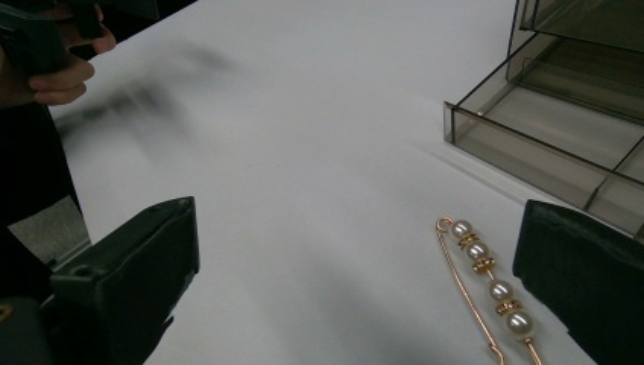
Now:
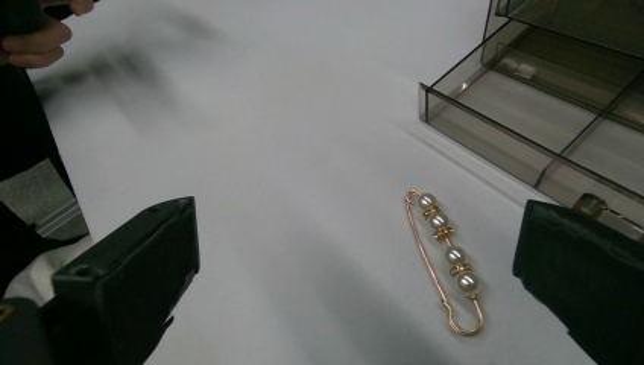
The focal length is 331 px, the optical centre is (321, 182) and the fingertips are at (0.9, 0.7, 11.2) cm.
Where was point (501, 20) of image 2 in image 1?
[527, 34]
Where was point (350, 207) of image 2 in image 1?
[374, 237]
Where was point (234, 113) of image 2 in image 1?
[248, 140]
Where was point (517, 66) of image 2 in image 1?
[547, 80]
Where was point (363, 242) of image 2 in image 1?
[392, 276]
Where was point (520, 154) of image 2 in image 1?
[564, 174]
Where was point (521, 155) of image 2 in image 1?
[566, 175]
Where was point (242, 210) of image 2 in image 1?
[253, 238]
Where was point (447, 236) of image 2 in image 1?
[488, 267]
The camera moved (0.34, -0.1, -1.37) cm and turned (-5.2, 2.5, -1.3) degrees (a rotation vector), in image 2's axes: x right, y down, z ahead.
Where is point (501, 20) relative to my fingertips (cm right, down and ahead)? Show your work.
Same point in image 1: (527, 34)
Lens distortion: small
With the camera's turn undone = (527, 34) rotated by (5.2, -2.5, 1.3) degrees = (520, 6)
Parallax in x = 520 − 501 = 19 px
Pixels from centre = 520 − 321 = 199 px
Depth = (focal length × move right − pixels from centre × move ahead) / parallax = (331 × 0.34 − 199 × (-1.37)) / 19 = (112.54 − (-272.63)) / 19 = 385.17 / 19 = 20.3 cm
Right of the camera ≈ 11.2 cm
Down from the camera ≈ -10.0 cm
From the fingertips = (right, down, depth) − fingertips = (11.2, -10.0, 20.3) − (0.9, 0.7, 11.2) = (10.3, -10.7, 9.1) cm
Would the fingertips close on that exact spot? no
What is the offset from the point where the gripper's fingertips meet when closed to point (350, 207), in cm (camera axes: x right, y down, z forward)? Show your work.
Same point in image 1: (374, 237)
Lens distortion: small
With the camera's turn undone = (374, 237) rotated by (5.2, -2.5, 1.3) degrees = (358, 207)
Parallax in x = 358 − 350 = 8 px, too small to triangulate
Estimated depth ≈ 19.1 cm
Right of the camera = (x − centre x) × depth / focal length = (350 − 321) × 19.1 / 331 = 1.7 cm
Down from the camera = (y − centre y) × depth / focal length = (207 − 182) × 19.1 / 331 = 1.4 cm
From the fingertips = (right, down, depth) − fingertips = (1.7, 1.4, 19.1) − (0.9, 0.7, 11.2) = (0.8, 0.7, 7.9) cm
Would the fingertips close on that exact spot? no
